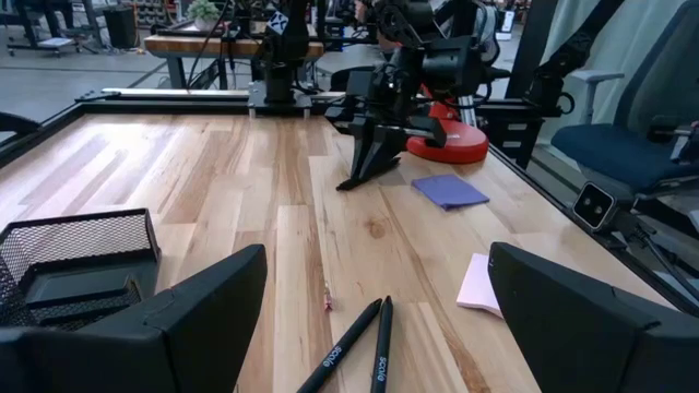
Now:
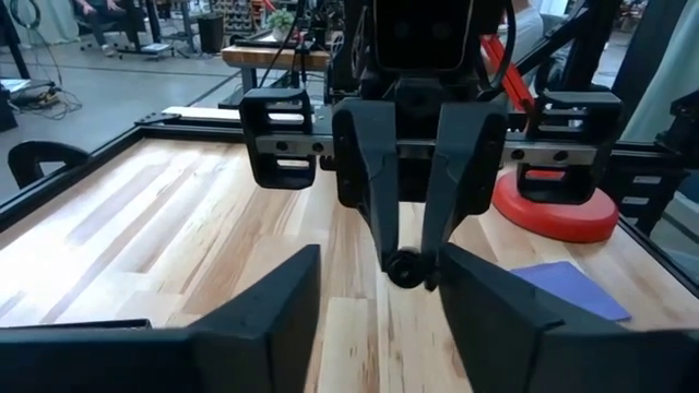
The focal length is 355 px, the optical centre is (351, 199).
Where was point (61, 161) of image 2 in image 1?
[12, 130]
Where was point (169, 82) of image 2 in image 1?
[77, 79]
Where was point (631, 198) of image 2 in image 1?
[509, 142]
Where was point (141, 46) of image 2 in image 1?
[37, 41]
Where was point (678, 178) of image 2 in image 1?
[538, 124]
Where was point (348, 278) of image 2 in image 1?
[292, 195]
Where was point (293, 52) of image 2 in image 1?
[219, 41]
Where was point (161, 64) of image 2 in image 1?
[63, 61]
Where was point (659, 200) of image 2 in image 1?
[527, 143]
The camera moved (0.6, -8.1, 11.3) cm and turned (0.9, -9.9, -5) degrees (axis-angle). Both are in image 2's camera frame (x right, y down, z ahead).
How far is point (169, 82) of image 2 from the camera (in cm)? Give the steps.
Same point in image 1: (77, 79)
Lens distortion: small
With the camera's turn undone = (77, 79) rotated by (-0.9, 9.9, 5) degrees = (175, 79)
Disparity in x = 175 - 169 = 6 px, too small to triangulate
Depth ≈ 405.1 cm
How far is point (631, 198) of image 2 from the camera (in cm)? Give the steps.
Same point in image 1: (509, 142)
Lens distortion: small
With the camera's turn undone = (509, 142) rotated by (-0.9, 9.9, 5) degrees = (594, 160)
Disparity in y = 160 - 198 = -38 px
Pixels from centre = 160 - 199 = -39 px
Depth = (focal length × move down - pixels from centre × move ahead) / disparity = (355 × (-8.1) - (-39) × 11.3) / (-38) = (-2875.5 - (-440.7)) / (-38) = -2434.8 / (-38) = 64.1 cm
